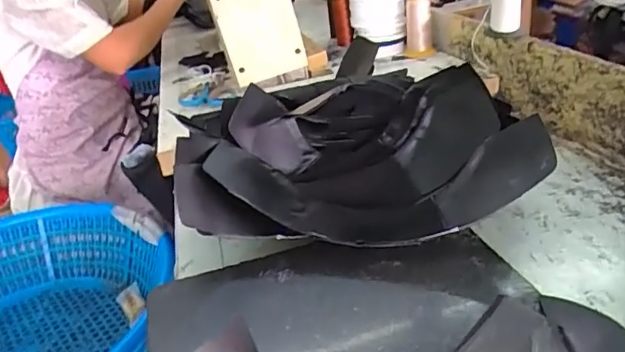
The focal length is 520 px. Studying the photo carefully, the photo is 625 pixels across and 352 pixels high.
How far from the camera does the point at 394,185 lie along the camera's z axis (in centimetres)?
52.3

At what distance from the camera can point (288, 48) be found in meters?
0.893

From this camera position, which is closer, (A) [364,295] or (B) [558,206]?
(A) [364,295]

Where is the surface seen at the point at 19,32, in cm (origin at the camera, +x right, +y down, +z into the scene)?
(-59.5, -29.1, 107.2)

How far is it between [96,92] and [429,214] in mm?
969

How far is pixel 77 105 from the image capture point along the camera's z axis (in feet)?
3.784

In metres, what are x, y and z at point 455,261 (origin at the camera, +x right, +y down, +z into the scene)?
(0.124, 0.075, 0.457)

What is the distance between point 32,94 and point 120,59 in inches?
10.33

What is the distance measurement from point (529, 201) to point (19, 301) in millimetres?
905

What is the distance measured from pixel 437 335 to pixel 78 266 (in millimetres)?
843

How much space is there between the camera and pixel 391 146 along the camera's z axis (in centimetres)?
56.5

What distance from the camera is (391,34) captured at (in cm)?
99.9

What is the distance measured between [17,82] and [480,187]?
3.541 ft

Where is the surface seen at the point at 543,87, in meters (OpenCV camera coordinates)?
(0.323, -0.123, 0.721)

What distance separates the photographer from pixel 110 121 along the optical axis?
1.209m

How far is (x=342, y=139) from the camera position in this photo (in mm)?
614

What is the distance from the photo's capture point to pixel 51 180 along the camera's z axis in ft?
3.800

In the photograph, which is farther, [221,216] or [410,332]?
[221,216]

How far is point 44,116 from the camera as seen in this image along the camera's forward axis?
3.751 ft

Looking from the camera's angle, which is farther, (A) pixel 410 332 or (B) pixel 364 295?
(B) pixel 364 295

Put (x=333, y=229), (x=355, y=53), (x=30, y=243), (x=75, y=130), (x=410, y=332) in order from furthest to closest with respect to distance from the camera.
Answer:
(x=75, y=130), (x=30, y=243), (x=355, y=53), (x=333, y=229), (x=410, y=332)

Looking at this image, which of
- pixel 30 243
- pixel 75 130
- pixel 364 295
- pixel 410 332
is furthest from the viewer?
pixel 75 130

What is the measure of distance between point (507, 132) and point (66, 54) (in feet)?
2.987
